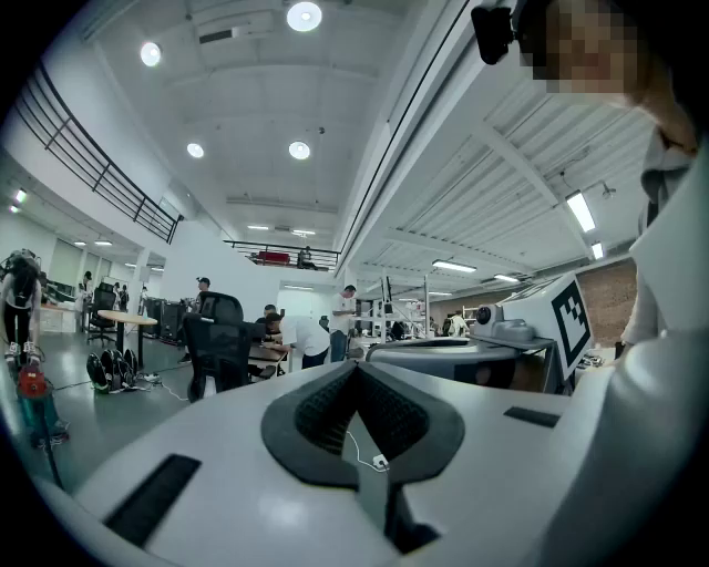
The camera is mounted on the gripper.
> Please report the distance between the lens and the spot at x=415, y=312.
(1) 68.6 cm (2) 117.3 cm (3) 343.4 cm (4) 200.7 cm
4
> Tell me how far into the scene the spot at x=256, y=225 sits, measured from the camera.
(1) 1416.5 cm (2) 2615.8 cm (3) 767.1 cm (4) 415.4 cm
3
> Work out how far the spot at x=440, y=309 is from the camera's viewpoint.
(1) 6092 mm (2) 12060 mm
1
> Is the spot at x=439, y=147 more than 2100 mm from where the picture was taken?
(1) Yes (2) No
2
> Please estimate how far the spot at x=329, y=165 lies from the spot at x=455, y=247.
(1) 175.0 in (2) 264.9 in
1
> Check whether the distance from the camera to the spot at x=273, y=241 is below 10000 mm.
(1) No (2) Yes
2
